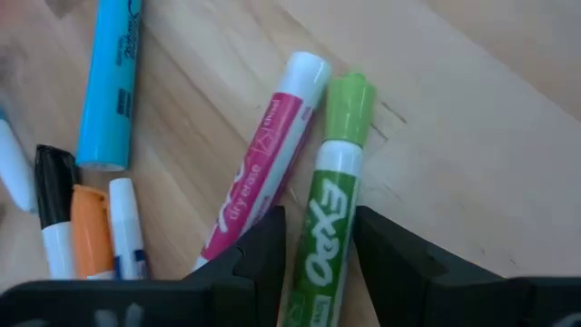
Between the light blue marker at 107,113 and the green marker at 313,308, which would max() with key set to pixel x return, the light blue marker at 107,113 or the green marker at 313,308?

The green marker

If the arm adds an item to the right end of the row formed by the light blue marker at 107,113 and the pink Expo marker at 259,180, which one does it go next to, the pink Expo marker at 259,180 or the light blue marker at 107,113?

The pink Expo marker

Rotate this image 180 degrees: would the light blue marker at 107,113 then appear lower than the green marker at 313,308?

Yes

